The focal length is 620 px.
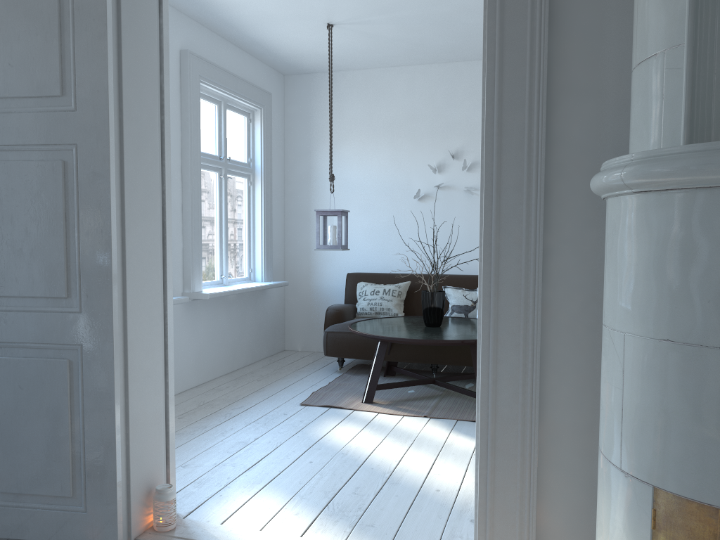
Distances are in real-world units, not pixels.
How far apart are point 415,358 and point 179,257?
6.62 ft

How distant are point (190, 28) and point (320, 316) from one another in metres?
2.95

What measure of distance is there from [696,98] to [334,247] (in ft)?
11.9

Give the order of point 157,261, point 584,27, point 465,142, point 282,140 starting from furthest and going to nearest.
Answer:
point 282,140 → point 465,142 → point 157,261 → point 584,27

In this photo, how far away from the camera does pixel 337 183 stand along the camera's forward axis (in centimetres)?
623

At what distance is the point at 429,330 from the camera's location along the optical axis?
4505mm

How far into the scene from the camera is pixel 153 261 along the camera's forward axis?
2454 mm

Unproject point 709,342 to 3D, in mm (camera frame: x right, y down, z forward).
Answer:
(687, 119, 1225)

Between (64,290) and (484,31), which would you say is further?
(64,290)

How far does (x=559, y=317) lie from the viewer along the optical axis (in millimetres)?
1868

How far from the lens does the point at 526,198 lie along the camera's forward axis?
71.6 inches

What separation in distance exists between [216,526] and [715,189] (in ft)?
7.00

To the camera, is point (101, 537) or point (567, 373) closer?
point (567, 373)

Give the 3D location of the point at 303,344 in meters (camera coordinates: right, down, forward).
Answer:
(-0.58, 0.65, 6.44)

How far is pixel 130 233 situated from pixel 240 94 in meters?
3.34

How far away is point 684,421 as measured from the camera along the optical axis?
4.16 ft

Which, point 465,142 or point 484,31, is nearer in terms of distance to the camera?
point 484,31

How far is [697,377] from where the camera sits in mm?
1246

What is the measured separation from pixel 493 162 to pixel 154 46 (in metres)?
1.44

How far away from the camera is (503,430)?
189 cm

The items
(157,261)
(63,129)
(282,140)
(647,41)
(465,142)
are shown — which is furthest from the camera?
(282,140)

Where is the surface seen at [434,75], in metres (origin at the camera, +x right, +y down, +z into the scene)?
(0.71, -1.94, 5.87)

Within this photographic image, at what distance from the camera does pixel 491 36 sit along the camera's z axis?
183 centimetres
